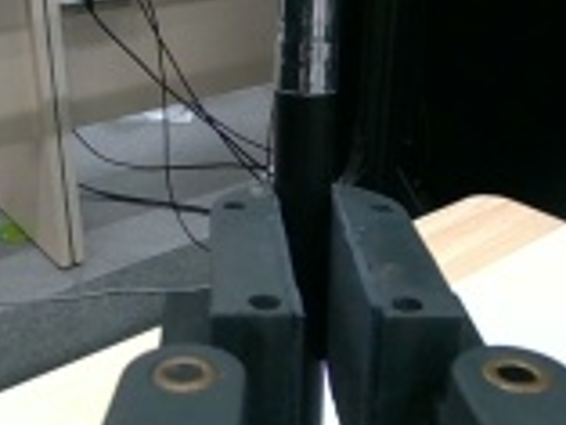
### Checking: how far is pixel (538, 228) from my camera right now? Roughly is fine.
0.6 m

### the depth at pixel (106, 261)? Roughly is fine.
1.8 m

### What distance is pixel (88, 261) from the camera at? Roughly is fine.
1.8 m

### Judge whether pixel (297, 347) lies more than 0.2 m away from the camera. (yes/no)
No

### Please tell me the depth of pixel (19, 336) as seen from the camera. Roughly is fine.
1.5 m

### what is distance of pixel (127, 171) to the camera
Roughly is fine.
2.1 m

### Work out how far pixel (542, 81) is from the camera's viewpoint. Roughly is fine.
1.2 m

